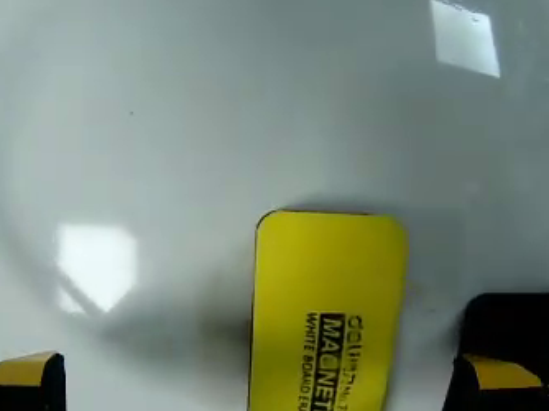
The eraser seen at <326, 342> and pixel <257, 81> sit about 102 millimetres from each other.
The depth of pixel <257, 81> is 135 millimetres.
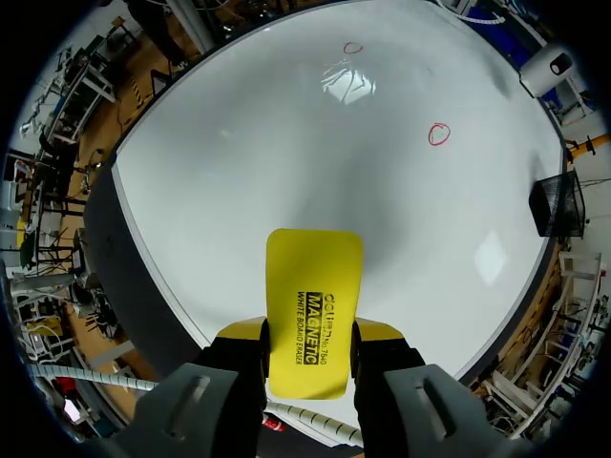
The flat yellow eraser seen at <313, 281> and pixel <234, 311> sit about 121 millimetres from each other.
The depth of pixel <390, 348> is 73 millimetres.
